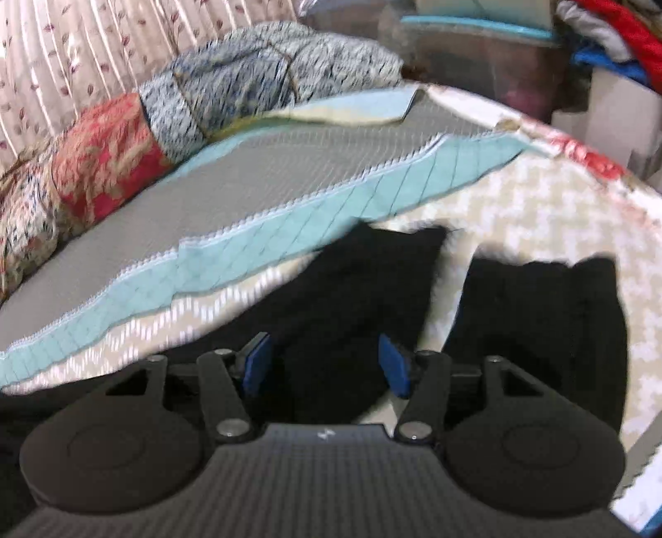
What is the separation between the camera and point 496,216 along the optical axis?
23.2 cm

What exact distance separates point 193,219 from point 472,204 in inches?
12.54

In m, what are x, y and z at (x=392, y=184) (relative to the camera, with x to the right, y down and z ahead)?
(0.070, -0.083, 0.303)

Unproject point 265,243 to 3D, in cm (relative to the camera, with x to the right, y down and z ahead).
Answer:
(-5.6, -2.1, 29.3)

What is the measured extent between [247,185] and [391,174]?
18.3cm

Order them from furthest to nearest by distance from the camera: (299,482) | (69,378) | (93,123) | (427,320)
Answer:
(93,123) > (69,378) > (427,320) > (299,482)

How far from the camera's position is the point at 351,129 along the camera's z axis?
411mm

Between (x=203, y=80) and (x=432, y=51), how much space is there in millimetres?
456

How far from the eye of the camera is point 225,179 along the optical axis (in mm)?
412

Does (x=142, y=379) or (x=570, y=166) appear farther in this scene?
(x=570, y=166)

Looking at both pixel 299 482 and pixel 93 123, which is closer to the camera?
pixel 299 482

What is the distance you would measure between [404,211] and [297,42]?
0.500 m

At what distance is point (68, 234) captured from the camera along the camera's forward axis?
1.472 feet

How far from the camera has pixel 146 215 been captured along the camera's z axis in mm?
415

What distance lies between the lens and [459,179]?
27.8 cm

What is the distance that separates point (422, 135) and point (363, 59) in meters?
0.253

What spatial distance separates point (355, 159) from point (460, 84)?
329 millimetres

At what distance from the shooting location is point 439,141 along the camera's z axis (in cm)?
33.5

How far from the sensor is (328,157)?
379mm

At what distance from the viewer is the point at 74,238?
465 mm

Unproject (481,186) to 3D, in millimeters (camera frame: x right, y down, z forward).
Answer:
(151, -77, 262)

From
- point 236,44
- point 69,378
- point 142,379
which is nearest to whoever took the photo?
point 142,379

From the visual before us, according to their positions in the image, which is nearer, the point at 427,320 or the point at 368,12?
the point at 427,320
